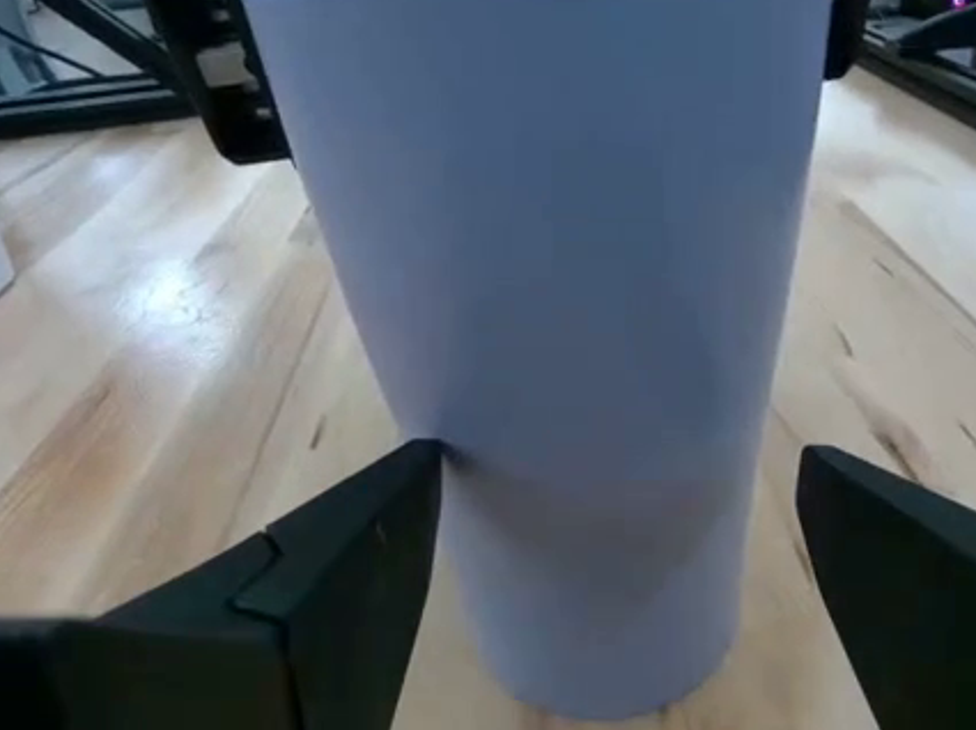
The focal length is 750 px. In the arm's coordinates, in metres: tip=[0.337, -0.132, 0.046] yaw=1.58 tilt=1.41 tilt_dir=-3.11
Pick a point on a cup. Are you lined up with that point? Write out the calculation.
Cup: at (552, 274)
Spot straight below the gripper: (626, 528)
Error right in the picture ≈ -0.007 m
Error up in the picture ≈ -0.009 m (measured in the arm's xy plane; from this camera angle, the point appears above the landing spot)
Picture right, in the arm's axes = (cos(yaw), sin(yaw)) = (cos(1.58), sin(1.58)) = (-0.009, 1.000)
Picture up, in the arm's axes = (-sin(yaw), cos(yaw)) = (-1.000, -0.009)
Move = error right × picture right + error up × picture up = -0.007 × (-0.009, 1.000) + (-0.009) × (-1.000, -0.009) = (0.009, -0.007) m
New position = tip + move = (0.337, -0.132) + (0.009, -0.007) = (0.346, -0.139) m
Distance to move = √(0.009² + (-0.007)²) = 0.011 m
Lined up (within 0.02 m)? 0.011 < 0.02, so yes
